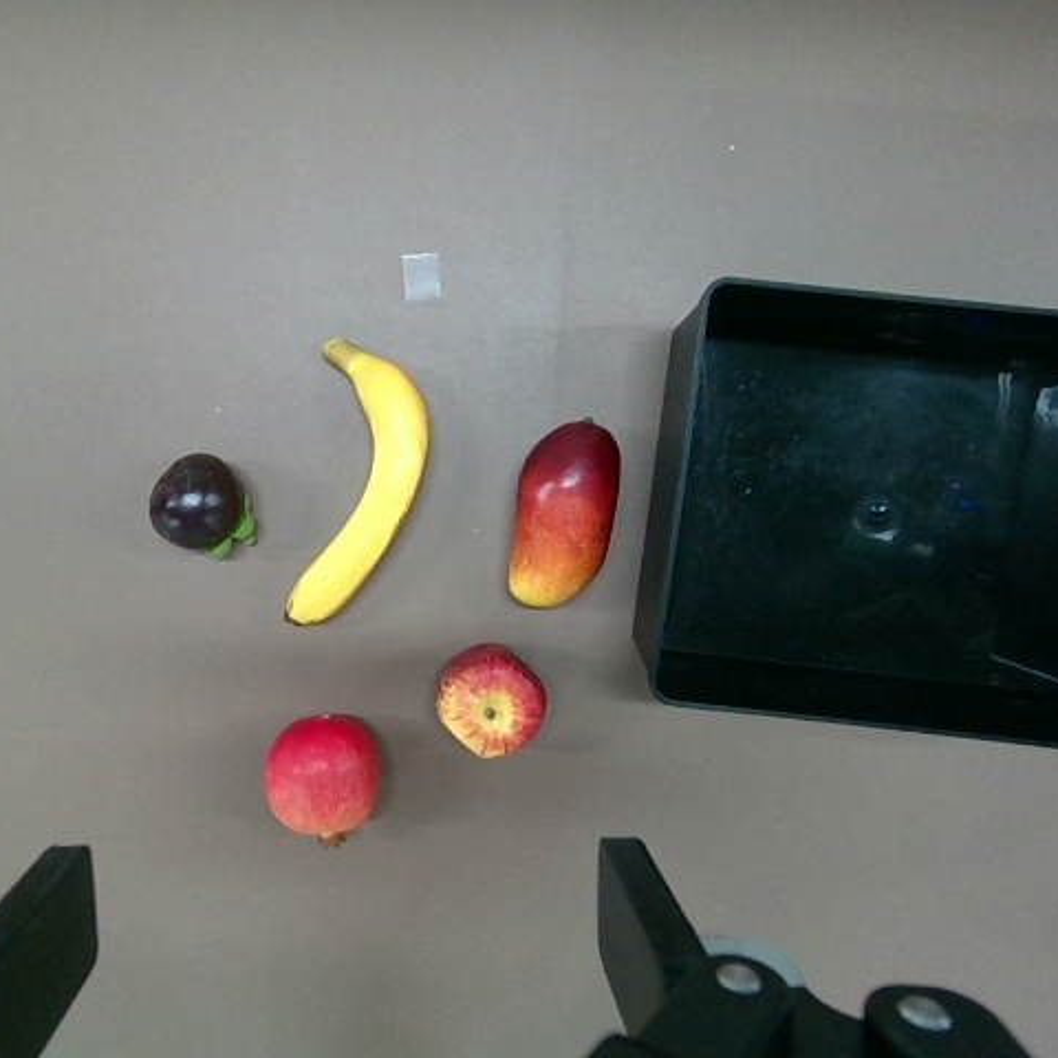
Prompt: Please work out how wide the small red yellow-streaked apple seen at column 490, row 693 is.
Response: 7.0 cm

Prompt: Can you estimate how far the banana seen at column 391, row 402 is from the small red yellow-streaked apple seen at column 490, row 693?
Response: 19.3 cm

